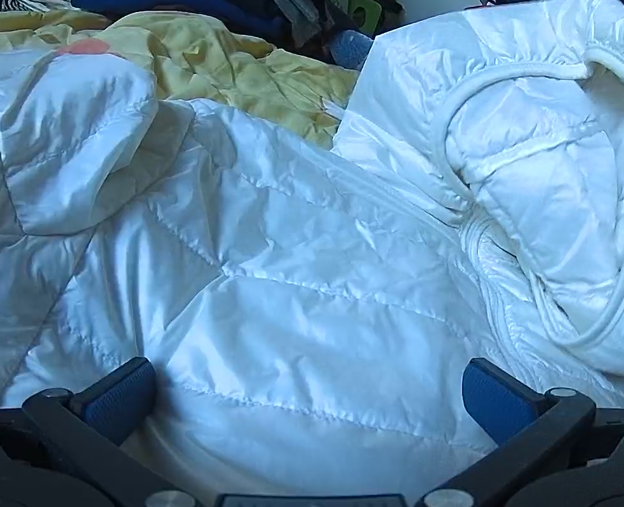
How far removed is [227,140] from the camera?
0.739 ft

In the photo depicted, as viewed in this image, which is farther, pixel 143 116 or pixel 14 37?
pixel 14 37

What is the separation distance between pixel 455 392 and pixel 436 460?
3.2 centimetres

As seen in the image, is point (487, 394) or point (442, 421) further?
point (442, 421)

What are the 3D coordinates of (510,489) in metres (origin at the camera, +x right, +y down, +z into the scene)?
(0.032, 0.038, 0.064)

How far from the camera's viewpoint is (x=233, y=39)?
0.407 metres

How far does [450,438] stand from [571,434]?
7.2cm

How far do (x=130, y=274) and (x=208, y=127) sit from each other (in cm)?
10.2

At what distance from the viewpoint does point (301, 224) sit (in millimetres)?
212

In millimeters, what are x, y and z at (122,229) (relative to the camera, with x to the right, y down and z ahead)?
(-63, -8, 150)

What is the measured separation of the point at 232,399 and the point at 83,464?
0.203 ft

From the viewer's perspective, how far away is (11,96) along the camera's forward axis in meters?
0.134

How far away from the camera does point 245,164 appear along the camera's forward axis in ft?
0.733

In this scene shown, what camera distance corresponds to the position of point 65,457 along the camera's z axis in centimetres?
7.0

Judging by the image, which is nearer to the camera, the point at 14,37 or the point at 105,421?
the point at 105,421

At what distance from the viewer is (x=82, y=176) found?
144mm

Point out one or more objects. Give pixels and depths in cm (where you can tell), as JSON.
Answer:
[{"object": "hood", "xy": [589, 182]}, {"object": "white puffer jacket", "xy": [252, 259], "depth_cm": 18.3}]

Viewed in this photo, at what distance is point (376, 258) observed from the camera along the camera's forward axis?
210 mm
